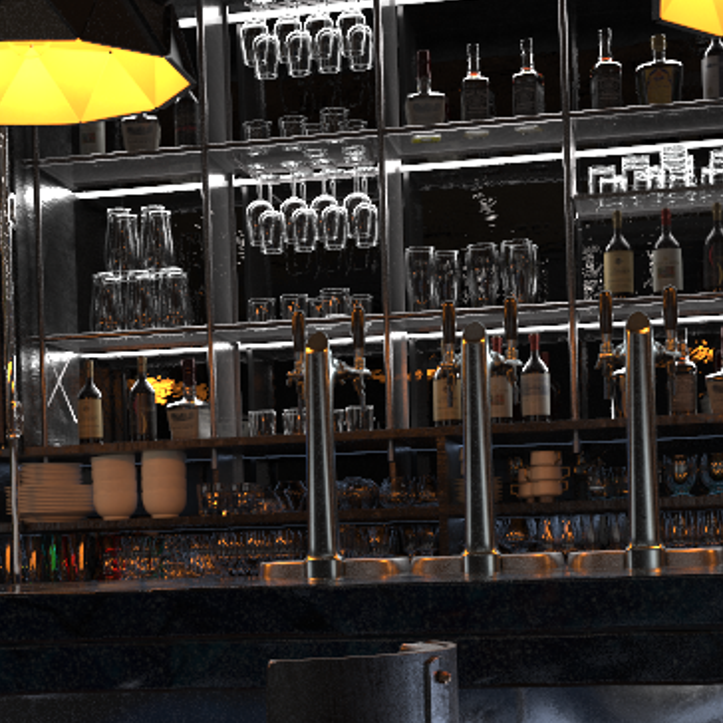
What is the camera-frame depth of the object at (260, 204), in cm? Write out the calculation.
Opposite edges: (264, 168), (253, 248)
Real size across the line of sight ~ 25.8 cm
Apparent size = sqrt((264 - 253)**2 + (248 - 168)**2) = 81 px
Focal length ~ 1760 px
Distance from the camera = focal length * real size / apparent size = 1760 * 25.8 / 81 = 560.6 cm
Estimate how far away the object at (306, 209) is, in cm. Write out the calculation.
Opposite edges: (303, 173), (306, 253)
Real size across the line of sight ~ 25.8 cm
Apparent size = sqrt((306 - 303)**2 + (253 - 173)**2) = 80 px
Distance from the camera = focal length * real size / apparent size = 1760 * 25.8 / 80 = 567.6 cm
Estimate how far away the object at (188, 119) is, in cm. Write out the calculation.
Opposite edges: (184, 91), (189, 148)
Real size across the line of sight ~ 18.8 cm
Apparent size = sqrt((189 - 184)**2 + (148 - 91)**2) = 57 px
Distance from the camera = focal length * real size / apparent size = 1760 * 18.8 / 57 = 580.5 cm
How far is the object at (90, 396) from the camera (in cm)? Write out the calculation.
Opposite edges: (90, 358), (89, 443)
Real size across the line of sight ~ 28.2 cm
Apparent size = sqrt((90 - 89)**2 + (443 - 358)**2) = 85 px
Distance from the camera = focal length * real size / apparent size = 1760 * 28.2 / 85 = 583.9 cm
